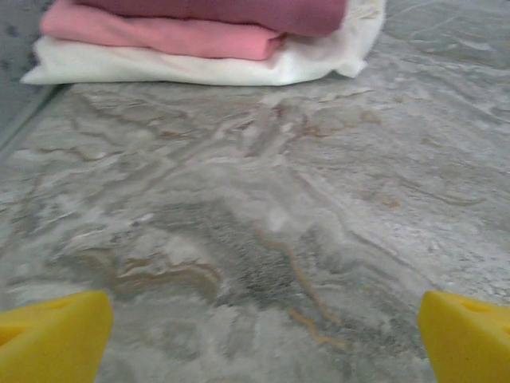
<question>Looking at the gripper, is the maroon cloth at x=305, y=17 off to its left or its right?</question>
<answer>Right</answer>
<question>In the gripper's camera frame: up or down to point at the maroon cloth?</question>
<answer>Up</answer>
<question>If the gripper moves 100 mm in the direction it points, is it still short of the maroon cloth, or not? Return a boolean.</question>
<answer>True</answer>
